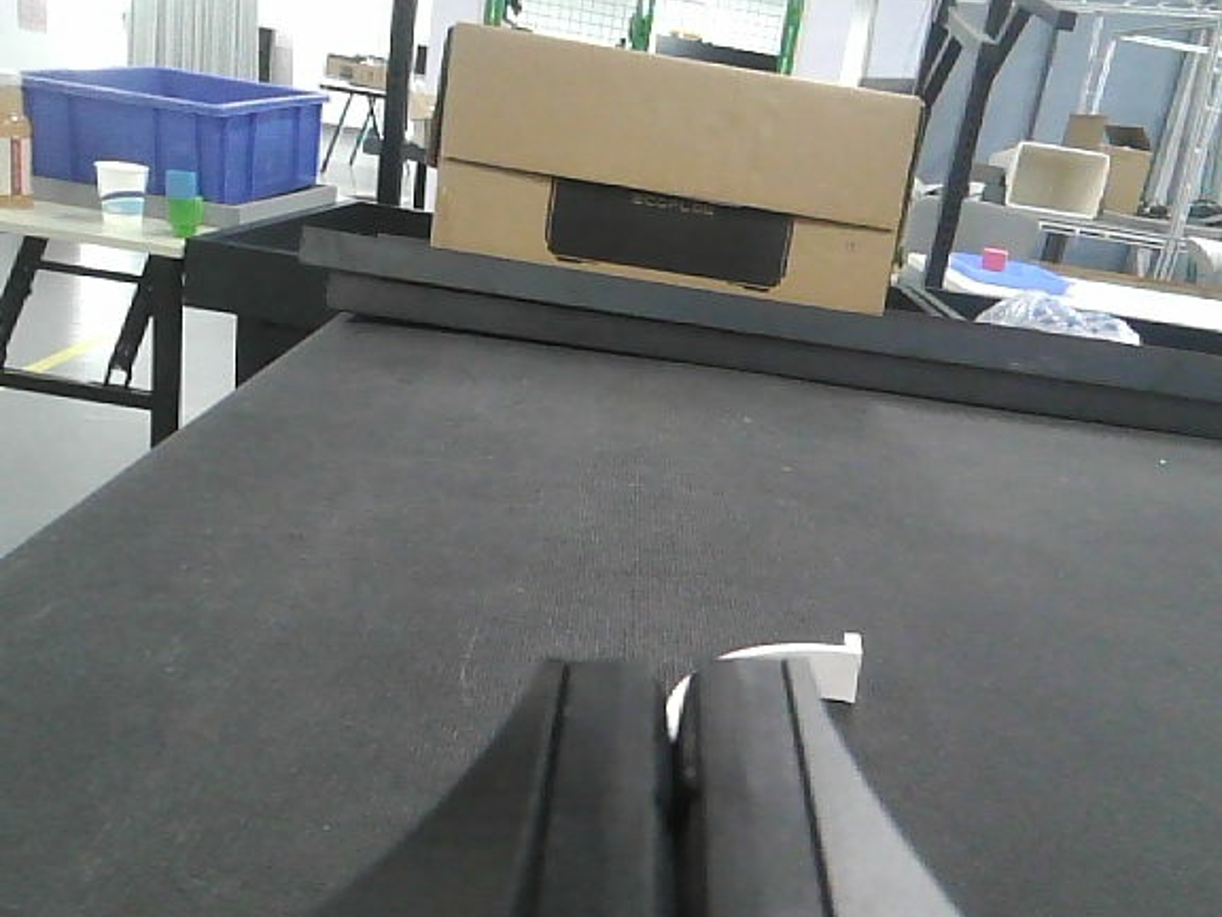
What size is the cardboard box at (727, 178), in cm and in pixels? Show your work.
Real size ≈ 46.1 cm
Edges: (441, 133), (902, 206)
Size in pixels = √((902 − 441)² + (206 − 133)²) = 467 px
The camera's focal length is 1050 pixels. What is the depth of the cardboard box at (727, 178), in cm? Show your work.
Distance = focal length × real size ÷ size in pixels = 1050 × 46.1 ÷ 467 = 103.7 cm
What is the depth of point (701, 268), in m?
1.066
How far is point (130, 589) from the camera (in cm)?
50.3
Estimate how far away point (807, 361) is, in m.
1.072
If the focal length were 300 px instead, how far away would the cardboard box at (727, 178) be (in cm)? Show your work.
Distance = focal length × real size ÷ size in pixels = 300 × 46.1 ÷ 467 = 29.6 cm
